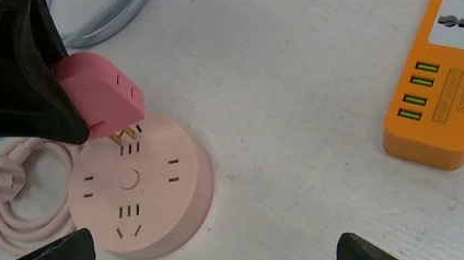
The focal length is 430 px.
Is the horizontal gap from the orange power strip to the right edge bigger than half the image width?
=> No
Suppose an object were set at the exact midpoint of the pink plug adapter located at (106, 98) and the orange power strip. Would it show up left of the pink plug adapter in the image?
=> No
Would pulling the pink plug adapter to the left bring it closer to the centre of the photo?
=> No
